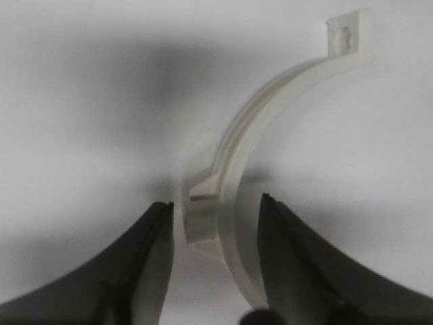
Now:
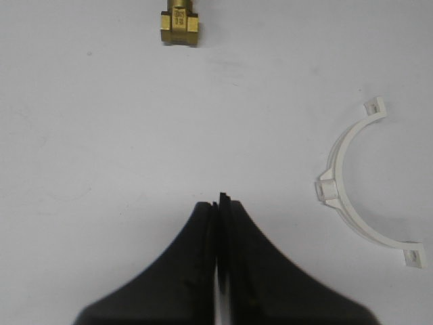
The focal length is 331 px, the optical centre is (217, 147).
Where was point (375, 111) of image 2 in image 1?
[346, 47]
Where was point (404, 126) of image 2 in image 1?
[394, 85]
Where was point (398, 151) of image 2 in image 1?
[367, 135]
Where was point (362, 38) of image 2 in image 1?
out of view
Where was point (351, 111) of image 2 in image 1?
[296, 34]
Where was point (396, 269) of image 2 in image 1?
out of view
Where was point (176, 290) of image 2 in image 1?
on the gripper
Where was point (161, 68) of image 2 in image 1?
out of view
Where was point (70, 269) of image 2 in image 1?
out of view
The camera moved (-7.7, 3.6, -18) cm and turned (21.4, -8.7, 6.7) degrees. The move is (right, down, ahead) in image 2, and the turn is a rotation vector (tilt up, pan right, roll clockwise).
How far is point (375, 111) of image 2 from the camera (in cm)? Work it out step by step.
In image 1: (346, 47)
Lens distortion: small
With the camera's turn undone = (346, 47) rotated by (-21.4, 8.7, -6.7) degrees = (394, 154)
Shift in y = 154 - 111 = 43 px
Pixels from centre = 154 - 147 = 7 px
Depth = (focal length * move down - pixels from centre * move ahead) / shift = (331 * 3.6 - 7 * (-18)) / 43 = (1191.6 - (-126)) / 43 = 1317.6 / 43 = 30.6 cm
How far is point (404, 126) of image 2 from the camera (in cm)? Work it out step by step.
In image 1: (394, 85)
Lens distortion: small
With the camera's turn undone = (394, 85) rotated by (-21.4, 8.7, -6.7) degrees = (460, 185)
Shift in y = 185 - 126 = 59 px
Pixels from centre = 185 - 147 = 38 px
Depth = (focal length * move down - pixels from centre * move ahead) / shift = (331 * 3.6 - 38 * (-18)) / 59 = (1191.6 - (-684)) / 59 = 1875.6 / 59 = 31.8 cm
